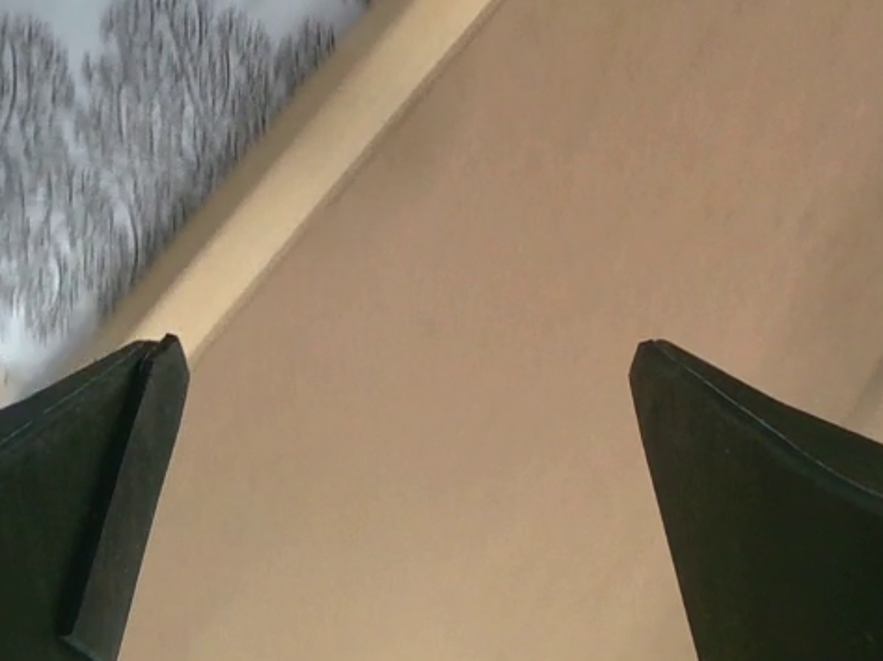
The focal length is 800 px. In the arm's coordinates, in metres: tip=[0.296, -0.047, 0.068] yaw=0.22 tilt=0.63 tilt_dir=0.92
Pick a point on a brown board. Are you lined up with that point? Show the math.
Brown board: pixel (716, 155)
Where the gripper would land, going straight down: (304, 241)
Gap right in the picture ≈ 0.130 m
Gap up in the picture ≈ -0.001 m
Picture right, in the arm's axes = (cos(yaw), sin(yaw)) = (cos(0.22), sin(0.22)) = (0.976, 0.218)
Picture up, in the arm's axes = (-sin(yaw), cos(yaw)) = (-0.218, 0.976)
Move = gap right × picture right + gap up × picture up = 0.130 × (0.976, 0.218) + (-0.001) × (-0.218, 0.976) = (0.127, 0.027) m
Goal = tip + move = (0.296, -0.047) + (0.127, 0.027) = (0.423, -0.020) m
Distance to move = √(0.127² + 0.027²) = 0.130 m
Lined up (within 0.02 m)? 0.130 ≥ 0.02, so no
